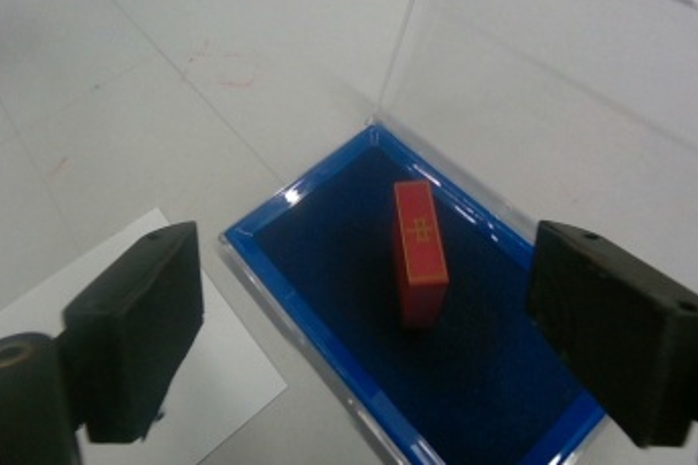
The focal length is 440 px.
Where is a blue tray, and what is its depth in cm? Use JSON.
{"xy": [464, 387], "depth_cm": 13.9}
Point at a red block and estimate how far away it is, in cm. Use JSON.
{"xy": [419, 255], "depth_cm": 11.7}
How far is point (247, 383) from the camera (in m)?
0.161
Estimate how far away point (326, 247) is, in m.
0.169
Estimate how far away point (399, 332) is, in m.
0.150
